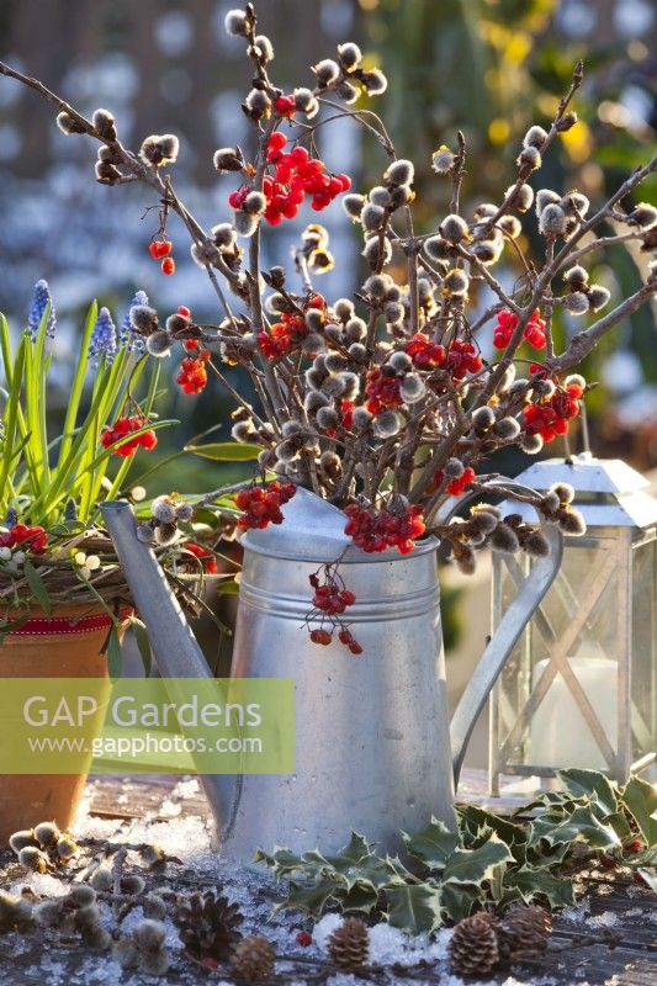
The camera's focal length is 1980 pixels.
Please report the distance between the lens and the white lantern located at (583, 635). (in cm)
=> 138.2cm.
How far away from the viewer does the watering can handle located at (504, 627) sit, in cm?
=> About 130.9cm.
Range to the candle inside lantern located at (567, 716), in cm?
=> Close to 139.8cm.
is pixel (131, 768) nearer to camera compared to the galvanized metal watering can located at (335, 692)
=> No.
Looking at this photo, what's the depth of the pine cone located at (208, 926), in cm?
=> About 115.4cm.
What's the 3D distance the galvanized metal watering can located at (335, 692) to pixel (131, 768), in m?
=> Roughly 0.344m.
